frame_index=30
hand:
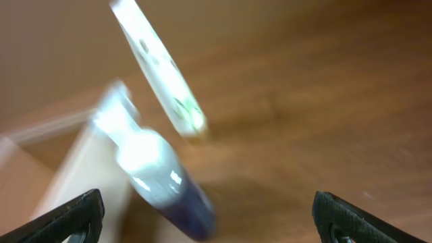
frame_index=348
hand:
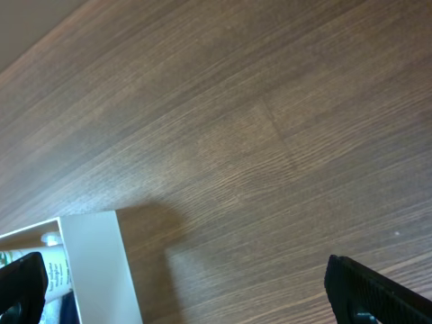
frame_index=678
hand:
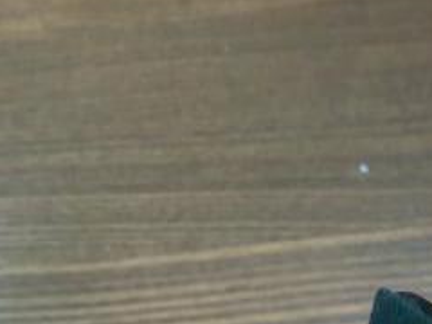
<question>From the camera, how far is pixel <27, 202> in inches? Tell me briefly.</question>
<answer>Estimated at 9.2 in.</answer>
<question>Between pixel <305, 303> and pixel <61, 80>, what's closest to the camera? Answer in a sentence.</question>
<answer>Pixel <305, 303> sits closer.</answer>
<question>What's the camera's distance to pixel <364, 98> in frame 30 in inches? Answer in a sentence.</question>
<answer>It's about 11.9 in away.</answer>
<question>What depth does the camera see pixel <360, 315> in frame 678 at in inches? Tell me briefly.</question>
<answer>Looks like 8.8 in.</answer>
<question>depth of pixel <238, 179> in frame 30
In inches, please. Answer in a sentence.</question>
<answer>Its depth is about 11.0 in.</answer>
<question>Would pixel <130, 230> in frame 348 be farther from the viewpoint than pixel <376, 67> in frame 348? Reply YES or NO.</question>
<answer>YES</answer>
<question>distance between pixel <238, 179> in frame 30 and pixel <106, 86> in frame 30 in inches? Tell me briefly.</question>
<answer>Roughly 21.5 in in a straight line.</answer>
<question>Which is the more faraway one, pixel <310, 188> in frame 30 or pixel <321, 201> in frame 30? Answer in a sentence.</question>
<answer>That would be pixel <310, 188> in frame 30.</answer>
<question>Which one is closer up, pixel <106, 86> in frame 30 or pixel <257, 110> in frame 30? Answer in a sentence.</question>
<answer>That would be pixel <257, 110> in frame 30.</answer>
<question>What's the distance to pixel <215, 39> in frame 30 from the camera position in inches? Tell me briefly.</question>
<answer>Somewhere near 23.3 in.</answer>
